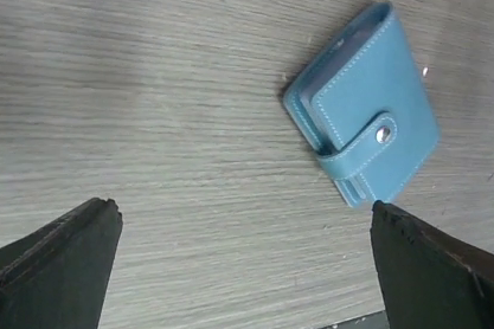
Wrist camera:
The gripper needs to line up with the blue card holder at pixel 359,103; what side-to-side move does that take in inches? 2.4 inches right
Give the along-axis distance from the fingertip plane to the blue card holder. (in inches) about 3.8 inches
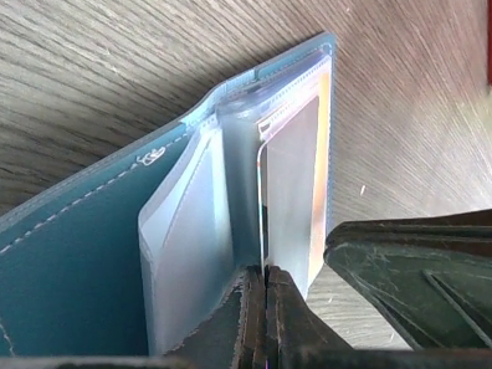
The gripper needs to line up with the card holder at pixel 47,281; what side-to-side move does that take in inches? 1.7 inches left
